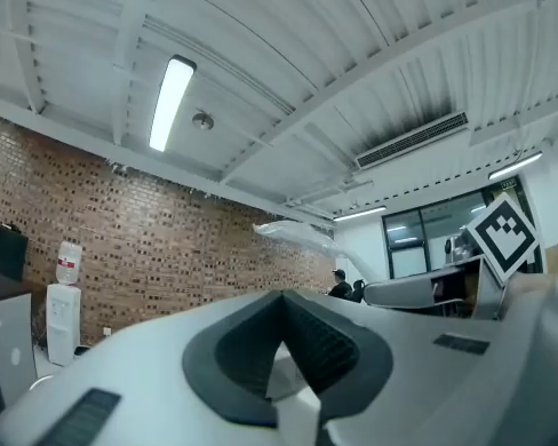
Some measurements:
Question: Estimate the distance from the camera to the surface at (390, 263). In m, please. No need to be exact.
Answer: 4.5 meters

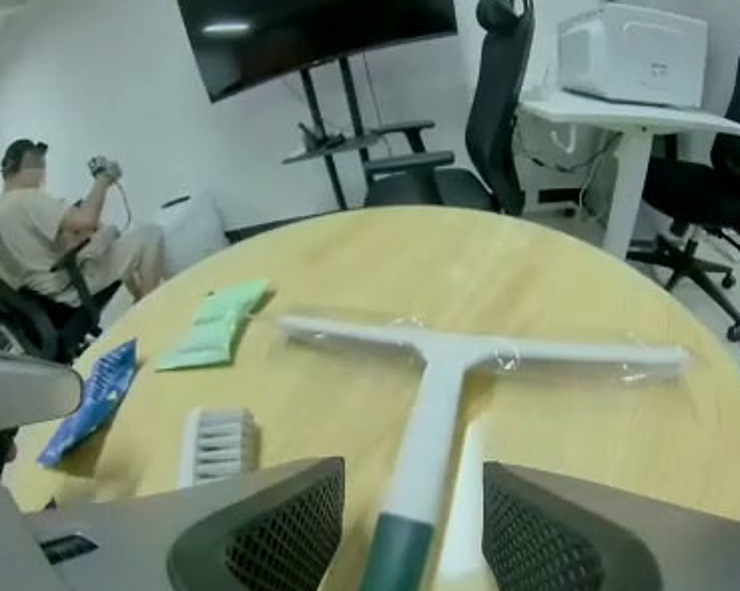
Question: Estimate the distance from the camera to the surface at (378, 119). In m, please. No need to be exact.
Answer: 1.8 meters

